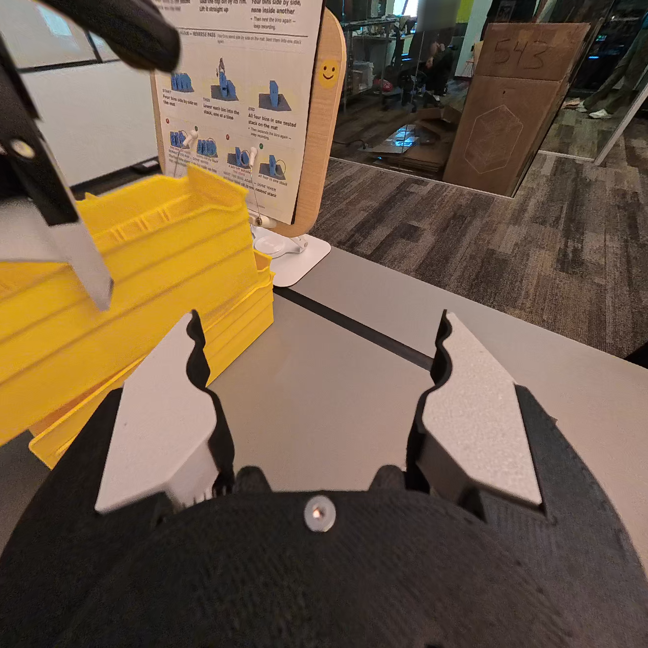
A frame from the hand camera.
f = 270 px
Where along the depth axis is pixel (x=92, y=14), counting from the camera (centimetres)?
approx. 13.6 cm
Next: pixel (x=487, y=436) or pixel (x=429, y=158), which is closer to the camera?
pixel (x=487, y=436)
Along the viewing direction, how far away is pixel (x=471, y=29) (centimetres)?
approx. 385.8 cm
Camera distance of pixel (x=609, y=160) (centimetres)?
approx. 270.4 cm
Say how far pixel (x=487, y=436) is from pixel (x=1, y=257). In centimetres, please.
approx. 23.9 cm
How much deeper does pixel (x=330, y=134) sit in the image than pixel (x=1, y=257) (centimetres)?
approx. 16.5 cm
